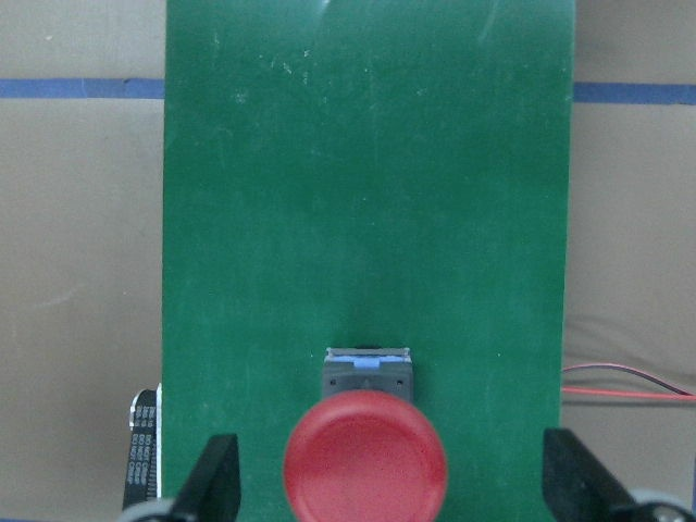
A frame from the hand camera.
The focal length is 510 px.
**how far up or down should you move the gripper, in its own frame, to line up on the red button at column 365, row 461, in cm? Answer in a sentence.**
According to the wrist camera, the red button at column 365, row 461 sits relative to the claw's center line at 0.2 cm down.

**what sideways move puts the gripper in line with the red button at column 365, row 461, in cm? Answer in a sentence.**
The left/right displacement of the red button at column 365, row 461 relative to the tool tip is 0.7 cm left.

